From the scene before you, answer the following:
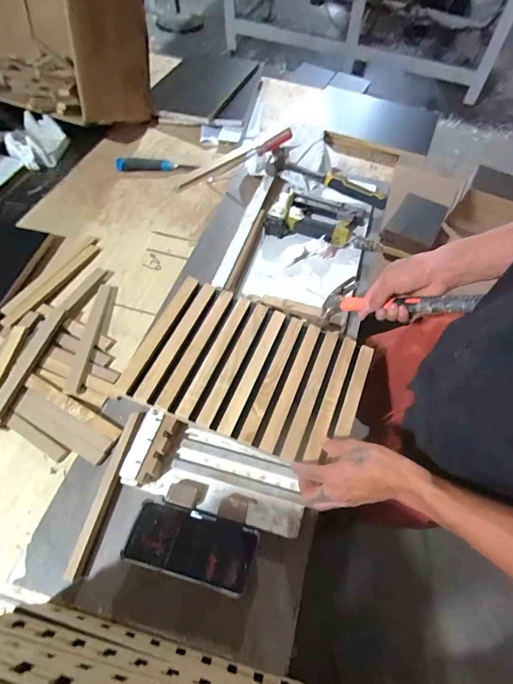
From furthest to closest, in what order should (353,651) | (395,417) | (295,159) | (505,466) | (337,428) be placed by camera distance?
1. (353,651)
2. (295,159)
3. (395,417)
4. (337,428)
5. (505,466)

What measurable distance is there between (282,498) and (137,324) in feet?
1.350

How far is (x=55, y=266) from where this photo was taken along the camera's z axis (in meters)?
0.725

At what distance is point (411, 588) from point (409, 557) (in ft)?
0.358

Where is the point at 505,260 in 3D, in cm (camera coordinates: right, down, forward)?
(30.1, -9.2, 40.2)

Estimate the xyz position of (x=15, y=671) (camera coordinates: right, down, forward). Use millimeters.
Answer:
(-176, 243, 226)

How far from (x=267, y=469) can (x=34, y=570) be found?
327 mm

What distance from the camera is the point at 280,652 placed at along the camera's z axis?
14.15 inches

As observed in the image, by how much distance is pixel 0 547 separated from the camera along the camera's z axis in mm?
444

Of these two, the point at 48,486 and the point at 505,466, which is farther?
the point at 48,486

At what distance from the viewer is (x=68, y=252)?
753 mm

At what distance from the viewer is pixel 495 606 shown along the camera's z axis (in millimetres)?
1010

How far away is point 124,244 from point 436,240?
61.00 inches

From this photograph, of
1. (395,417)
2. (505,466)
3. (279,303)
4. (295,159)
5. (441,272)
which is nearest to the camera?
(505,466)

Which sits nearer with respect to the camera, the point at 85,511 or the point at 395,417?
the point at 85,511

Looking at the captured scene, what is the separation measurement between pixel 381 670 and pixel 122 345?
1.298 meters

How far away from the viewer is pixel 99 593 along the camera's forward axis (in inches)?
15.80

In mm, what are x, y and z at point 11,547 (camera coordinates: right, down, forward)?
(-327, 282, 442)

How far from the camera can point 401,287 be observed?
1.534 ft

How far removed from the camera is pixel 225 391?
491 mm

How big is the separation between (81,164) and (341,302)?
2.486ft

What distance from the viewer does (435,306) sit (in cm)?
45.0
